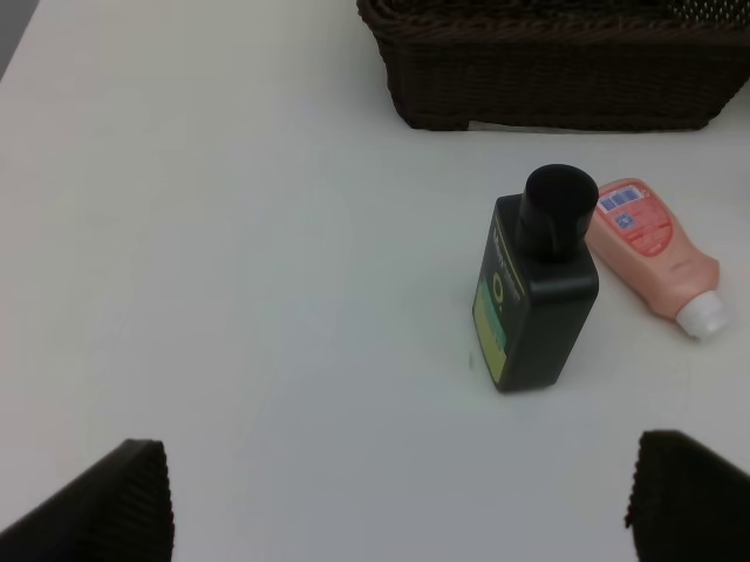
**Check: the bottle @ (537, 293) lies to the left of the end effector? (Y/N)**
N.

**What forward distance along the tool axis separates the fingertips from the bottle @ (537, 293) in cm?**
19.9cm.

